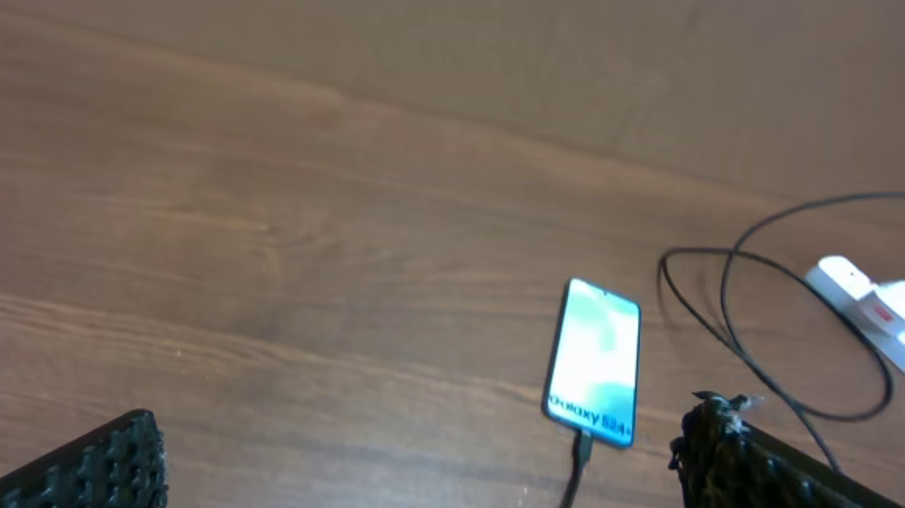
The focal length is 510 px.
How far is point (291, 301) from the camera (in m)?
0.425
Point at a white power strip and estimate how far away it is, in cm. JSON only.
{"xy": [837, 279], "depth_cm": 57.2}
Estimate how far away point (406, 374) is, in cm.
40.4
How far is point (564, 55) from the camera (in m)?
0.598
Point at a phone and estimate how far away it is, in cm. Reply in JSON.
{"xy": [590, 387], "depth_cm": 42.7}
